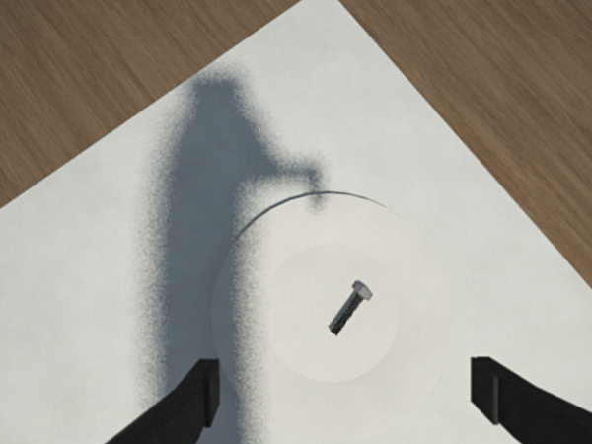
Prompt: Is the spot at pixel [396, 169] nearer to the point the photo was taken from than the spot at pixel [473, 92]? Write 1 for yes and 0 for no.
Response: 1

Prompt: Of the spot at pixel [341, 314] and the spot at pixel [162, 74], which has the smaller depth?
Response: spot at pixel [341, 314]

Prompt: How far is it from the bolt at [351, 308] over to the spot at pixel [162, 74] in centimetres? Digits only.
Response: 116.8

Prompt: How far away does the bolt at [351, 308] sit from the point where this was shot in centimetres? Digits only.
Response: 41.2

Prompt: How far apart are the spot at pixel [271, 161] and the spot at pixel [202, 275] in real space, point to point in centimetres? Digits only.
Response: 16.0

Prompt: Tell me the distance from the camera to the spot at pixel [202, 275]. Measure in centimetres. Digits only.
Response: 43.0

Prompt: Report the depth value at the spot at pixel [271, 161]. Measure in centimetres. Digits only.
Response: 45.3

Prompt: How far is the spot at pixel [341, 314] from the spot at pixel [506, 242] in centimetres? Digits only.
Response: 21.6

